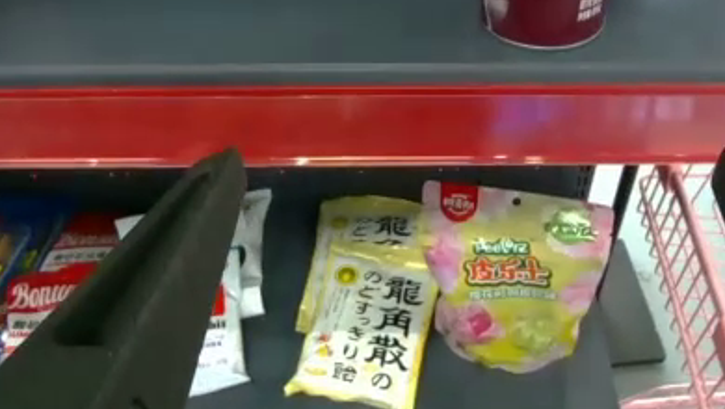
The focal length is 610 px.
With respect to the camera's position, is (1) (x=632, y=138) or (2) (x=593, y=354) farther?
(2) (x=593, y=354)

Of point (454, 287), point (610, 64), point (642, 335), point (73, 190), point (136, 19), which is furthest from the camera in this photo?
point (642, 335)

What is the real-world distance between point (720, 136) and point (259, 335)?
0.524 metres

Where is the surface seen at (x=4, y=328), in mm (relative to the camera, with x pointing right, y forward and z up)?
(-395, 719, -137)

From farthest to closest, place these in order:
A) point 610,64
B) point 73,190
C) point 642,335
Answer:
point 642,335, point 73,190, point 610,64

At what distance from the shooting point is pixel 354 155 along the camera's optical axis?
0.305 meters

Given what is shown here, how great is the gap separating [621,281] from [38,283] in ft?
3.461

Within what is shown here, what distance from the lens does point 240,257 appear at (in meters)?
0.714

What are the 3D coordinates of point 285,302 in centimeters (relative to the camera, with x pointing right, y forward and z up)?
(-8.8, 70.8, -11.2)

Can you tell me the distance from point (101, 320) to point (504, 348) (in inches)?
22.23

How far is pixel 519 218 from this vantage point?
533 mm

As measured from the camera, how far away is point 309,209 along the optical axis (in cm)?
78.9

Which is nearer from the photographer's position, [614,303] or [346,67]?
[346,67]

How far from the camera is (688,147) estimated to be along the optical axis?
0.952 ft

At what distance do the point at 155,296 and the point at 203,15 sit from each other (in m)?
0.285

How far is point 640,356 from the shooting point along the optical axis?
115.6 centimetres

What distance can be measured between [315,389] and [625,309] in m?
0.834

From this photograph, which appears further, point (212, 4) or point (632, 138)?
point (212, 4)

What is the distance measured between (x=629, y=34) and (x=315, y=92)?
162 millimetres

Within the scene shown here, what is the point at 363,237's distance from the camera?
73.3cm

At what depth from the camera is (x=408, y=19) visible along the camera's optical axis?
0.322 m

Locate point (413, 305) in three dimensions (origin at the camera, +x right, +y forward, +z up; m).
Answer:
(0.055, 0.664, -0.111)

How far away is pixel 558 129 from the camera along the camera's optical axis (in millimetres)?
291
